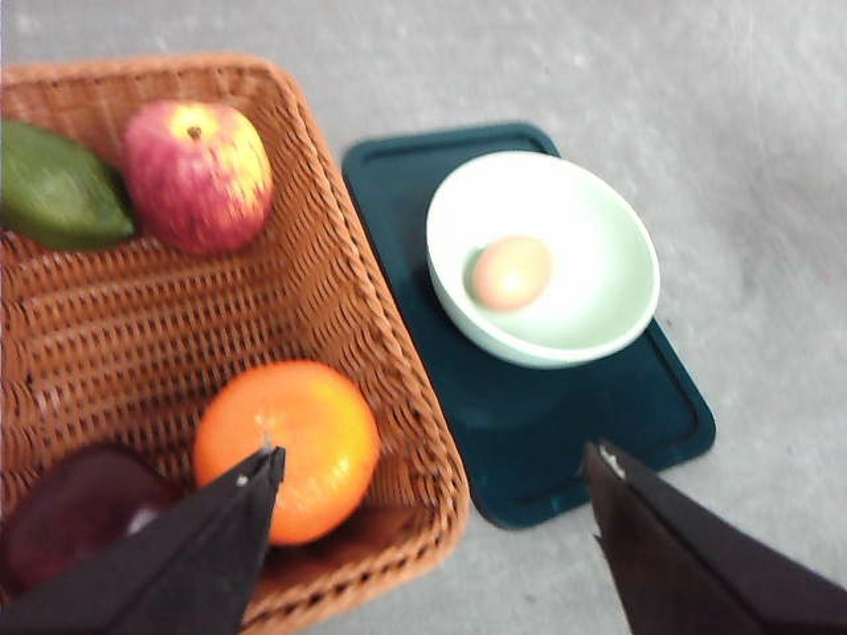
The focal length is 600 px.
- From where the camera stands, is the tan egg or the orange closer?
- the orange
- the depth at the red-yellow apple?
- 0.284 m
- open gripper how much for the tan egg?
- 0.049 m
